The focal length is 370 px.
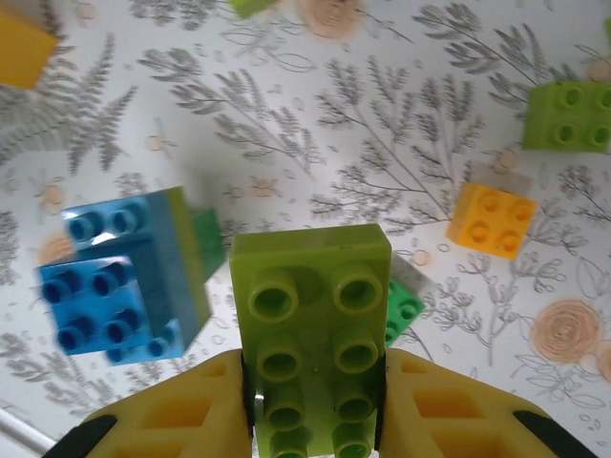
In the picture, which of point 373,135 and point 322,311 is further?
point 373,135

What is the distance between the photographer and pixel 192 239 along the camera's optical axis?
6.58 inches

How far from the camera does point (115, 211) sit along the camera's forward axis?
0.129 m

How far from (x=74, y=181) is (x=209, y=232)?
0.279 feet

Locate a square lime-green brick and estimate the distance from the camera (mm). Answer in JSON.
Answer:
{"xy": [568, 114], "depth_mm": 172}

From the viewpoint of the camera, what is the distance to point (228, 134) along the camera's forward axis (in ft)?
0.657

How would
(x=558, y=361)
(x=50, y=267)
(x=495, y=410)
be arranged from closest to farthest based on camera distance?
(x=495, y=410)
(x=50, y=267)
(x=558, y=361)

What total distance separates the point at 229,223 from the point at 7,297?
14.7 centimetres

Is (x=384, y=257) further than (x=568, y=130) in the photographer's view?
No

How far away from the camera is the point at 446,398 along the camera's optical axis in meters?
0.071

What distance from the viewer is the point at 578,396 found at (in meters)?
0.223

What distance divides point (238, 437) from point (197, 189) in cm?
16.2

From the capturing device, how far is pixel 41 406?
0.240 m

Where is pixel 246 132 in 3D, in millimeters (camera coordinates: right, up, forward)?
(-33, 52, 200)

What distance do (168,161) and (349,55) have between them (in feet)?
0.367

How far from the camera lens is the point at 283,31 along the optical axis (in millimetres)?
189

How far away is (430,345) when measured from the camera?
0.722ft

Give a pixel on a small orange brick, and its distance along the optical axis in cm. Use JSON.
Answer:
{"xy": [492, 219], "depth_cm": 18.4}

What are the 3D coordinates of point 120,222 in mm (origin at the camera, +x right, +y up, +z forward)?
(-66, 2, 131)

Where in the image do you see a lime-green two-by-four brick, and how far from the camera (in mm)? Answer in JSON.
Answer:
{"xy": [310, 324], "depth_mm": 76}
